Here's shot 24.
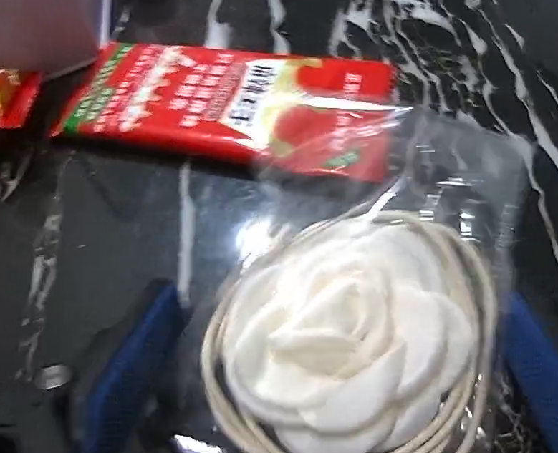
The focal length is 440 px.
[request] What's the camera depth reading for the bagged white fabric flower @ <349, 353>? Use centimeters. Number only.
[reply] 9.3
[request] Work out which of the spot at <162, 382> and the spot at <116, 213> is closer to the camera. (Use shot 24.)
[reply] spot at <162, 382>
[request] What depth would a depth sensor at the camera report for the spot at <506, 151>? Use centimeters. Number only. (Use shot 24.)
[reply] 14.2
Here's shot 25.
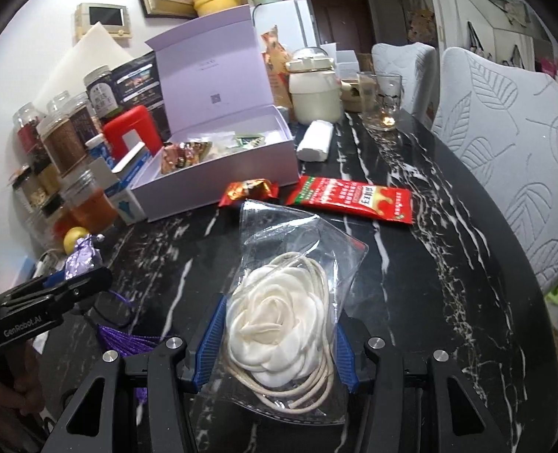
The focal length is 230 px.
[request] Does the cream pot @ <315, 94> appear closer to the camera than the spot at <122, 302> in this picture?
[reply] no
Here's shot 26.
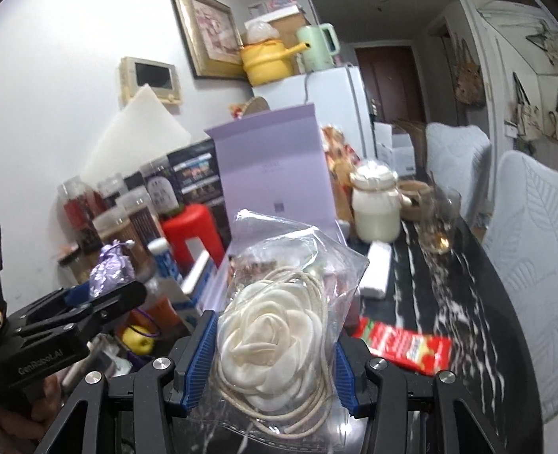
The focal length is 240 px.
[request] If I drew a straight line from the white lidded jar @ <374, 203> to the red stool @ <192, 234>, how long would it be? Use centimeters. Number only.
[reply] 33.5
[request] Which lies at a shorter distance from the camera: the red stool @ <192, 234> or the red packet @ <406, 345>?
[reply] red packet
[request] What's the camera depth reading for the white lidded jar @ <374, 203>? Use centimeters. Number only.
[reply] 42.4
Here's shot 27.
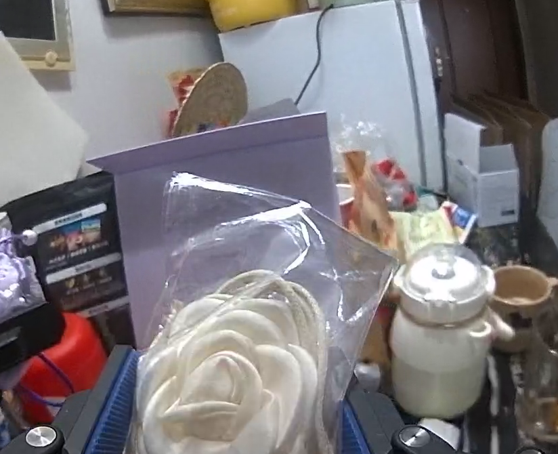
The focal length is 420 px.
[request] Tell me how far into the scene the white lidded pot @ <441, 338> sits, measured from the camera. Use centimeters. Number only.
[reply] 32.5
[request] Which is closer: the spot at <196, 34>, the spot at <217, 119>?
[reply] spot at <217, 119>
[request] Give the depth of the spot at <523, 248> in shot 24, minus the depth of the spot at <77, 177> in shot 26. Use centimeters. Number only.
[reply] -22.8
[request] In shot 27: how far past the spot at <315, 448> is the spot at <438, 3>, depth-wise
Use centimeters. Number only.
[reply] 305.9
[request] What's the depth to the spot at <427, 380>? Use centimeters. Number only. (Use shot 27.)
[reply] 34.3
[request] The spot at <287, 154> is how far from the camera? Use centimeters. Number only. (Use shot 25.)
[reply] 25.8
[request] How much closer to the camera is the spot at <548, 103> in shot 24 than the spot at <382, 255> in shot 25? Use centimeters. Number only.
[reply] 3.0
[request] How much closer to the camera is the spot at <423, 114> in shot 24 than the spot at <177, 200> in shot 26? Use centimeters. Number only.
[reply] 27.4
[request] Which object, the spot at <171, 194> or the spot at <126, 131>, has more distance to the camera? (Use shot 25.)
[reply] spot at <126, 131>
